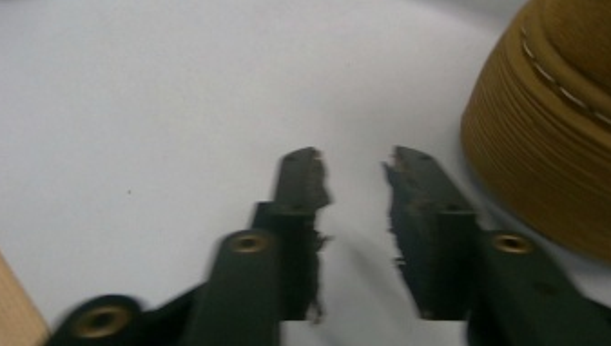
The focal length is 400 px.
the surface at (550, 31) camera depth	3.9 in
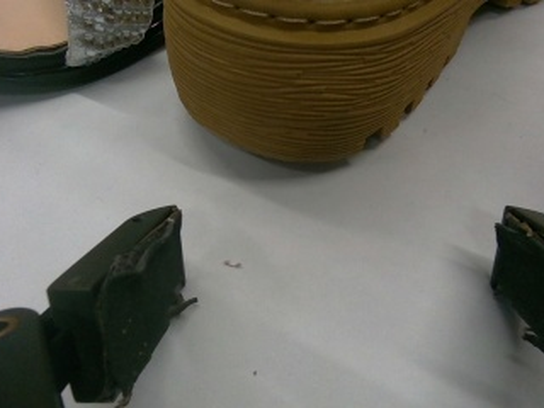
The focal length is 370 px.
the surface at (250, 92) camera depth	3.9 in
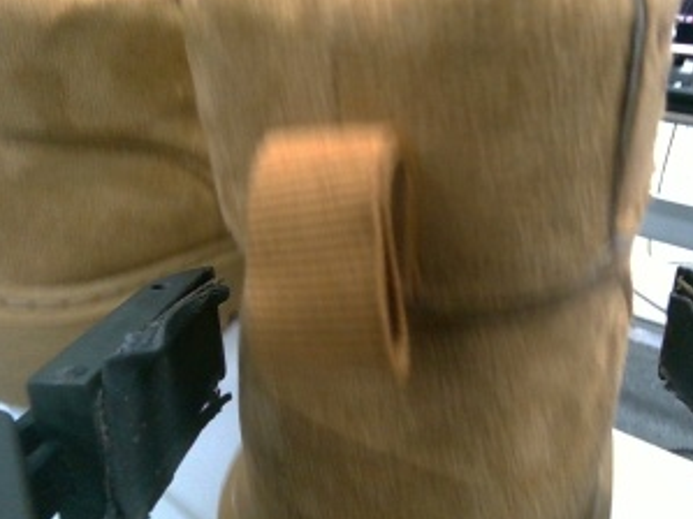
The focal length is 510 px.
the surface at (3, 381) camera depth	7.1 in
